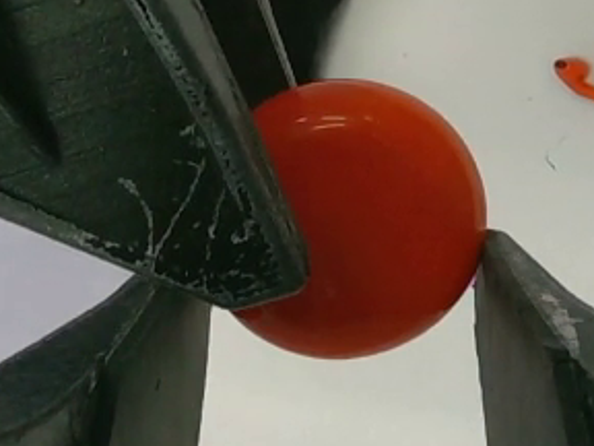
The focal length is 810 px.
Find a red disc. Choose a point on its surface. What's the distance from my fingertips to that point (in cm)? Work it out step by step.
Where the fingertips would meet: pixel (344, 247), depth ~ 14.9 cm
Red disc: pixel (378, 176), depth ~ 12.6 cm
Ahead = object depth - fingertip depth = 12.6 - 14.9 = -2.3 cm
Right of the fingertips ~ 0.6 cm
Down from the fingertips ~ -1.4 cm
Distance = sqrt(ahead**2 + right**2 + down**2) = sqrt((-2.3)**2 + 0.6**2 + (-1.4)**2) = 2.8 cm
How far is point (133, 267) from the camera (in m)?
0.107
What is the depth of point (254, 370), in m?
0.569
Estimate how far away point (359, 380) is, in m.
0.478
